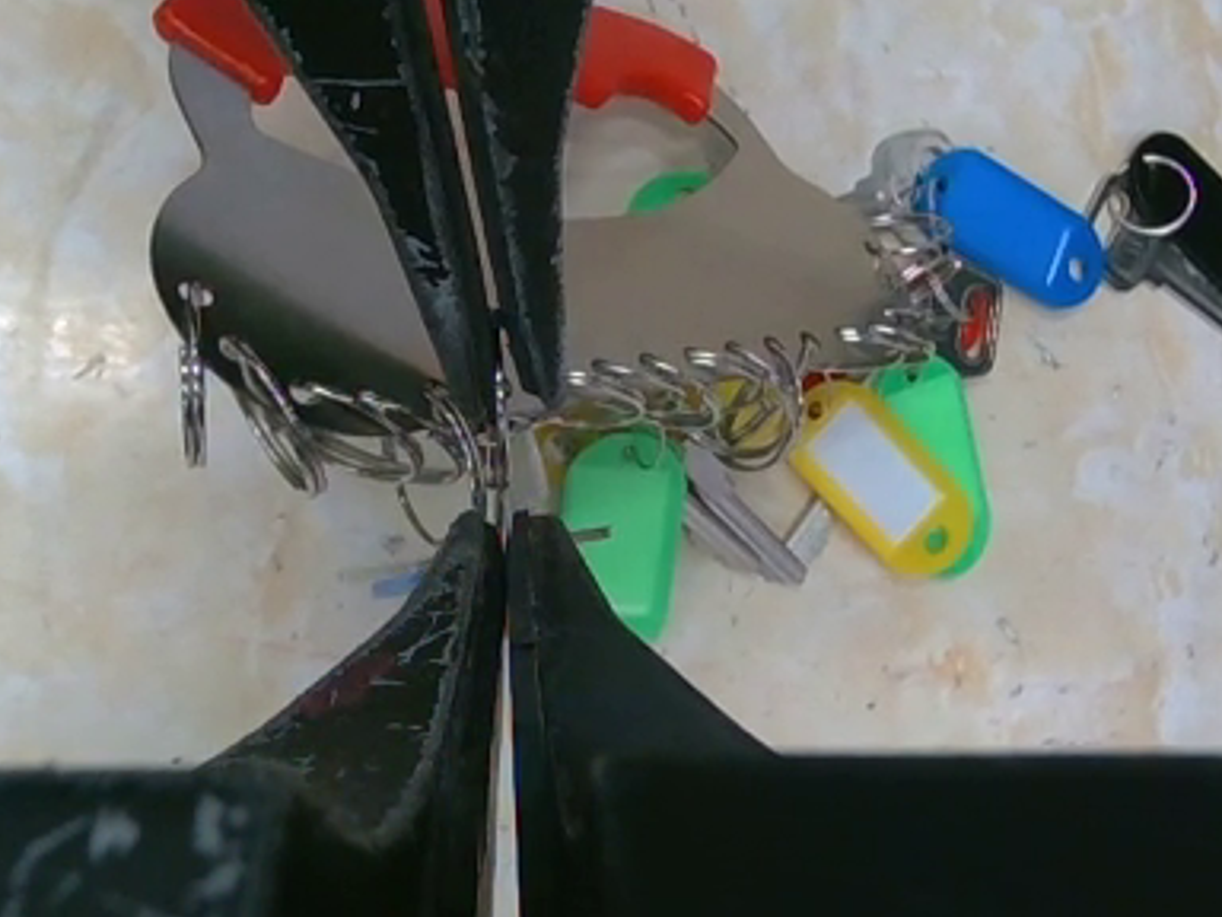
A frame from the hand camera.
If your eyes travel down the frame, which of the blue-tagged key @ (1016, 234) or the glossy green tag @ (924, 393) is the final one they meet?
The glossy green tag.
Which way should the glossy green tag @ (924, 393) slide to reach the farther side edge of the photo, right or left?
Left.
